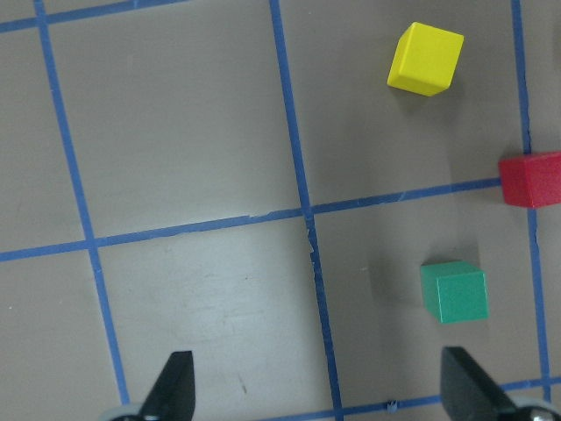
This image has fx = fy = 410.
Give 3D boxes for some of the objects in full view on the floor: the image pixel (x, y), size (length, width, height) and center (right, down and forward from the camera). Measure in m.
yellow cube: [426, 57], [0.054, 0.050, 0.060], [0.134, -0.142, 0.394] m
green cube: [453, 291], [0.052, 0.052, 0.051], [0.177, 0.082, 0.424] m

